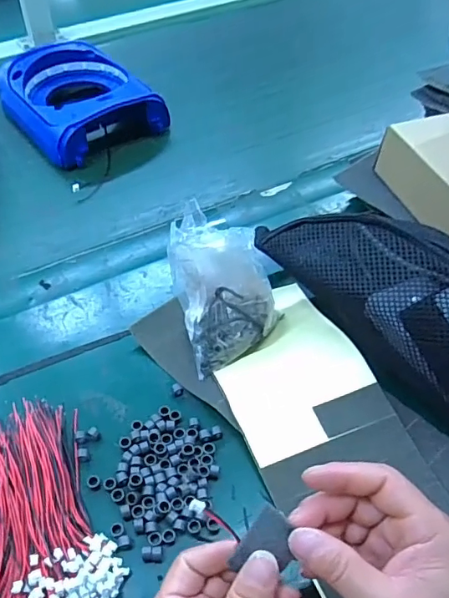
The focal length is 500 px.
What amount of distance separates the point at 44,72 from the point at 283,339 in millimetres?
531

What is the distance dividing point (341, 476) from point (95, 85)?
66.5 centimetres

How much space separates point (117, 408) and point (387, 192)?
36.5cm

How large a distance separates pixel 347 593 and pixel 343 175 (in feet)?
1.499

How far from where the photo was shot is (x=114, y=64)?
0.749 metres

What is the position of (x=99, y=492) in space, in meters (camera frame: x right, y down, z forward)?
(-0.097, 0.150, 0.364)

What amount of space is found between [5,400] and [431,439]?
14.06 inches

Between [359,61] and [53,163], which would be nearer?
[53,163]

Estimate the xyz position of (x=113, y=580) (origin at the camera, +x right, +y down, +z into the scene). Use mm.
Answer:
(-75, 190, 310)

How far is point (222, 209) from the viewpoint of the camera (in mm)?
612

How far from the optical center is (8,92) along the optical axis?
0.697 meters

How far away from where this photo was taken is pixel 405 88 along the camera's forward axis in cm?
75.4

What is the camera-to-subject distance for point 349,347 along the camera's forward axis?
1.462ft

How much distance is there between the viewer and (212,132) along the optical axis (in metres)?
0.742

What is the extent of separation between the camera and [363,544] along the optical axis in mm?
275

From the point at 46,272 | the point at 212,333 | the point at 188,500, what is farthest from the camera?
the point at 46,272

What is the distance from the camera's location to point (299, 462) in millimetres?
387

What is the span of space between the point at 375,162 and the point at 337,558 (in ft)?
1.479

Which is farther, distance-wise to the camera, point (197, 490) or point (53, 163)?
point (53, 163)

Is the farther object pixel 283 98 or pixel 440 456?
pixel 283 98

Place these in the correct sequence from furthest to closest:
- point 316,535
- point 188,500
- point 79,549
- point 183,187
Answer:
point 183,187, point 188,500, point 79,549, point 316,535

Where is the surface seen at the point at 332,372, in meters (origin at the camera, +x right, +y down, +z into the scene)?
(0.092, 0.064, 0.433)

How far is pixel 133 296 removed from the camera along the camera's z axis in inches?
20.09
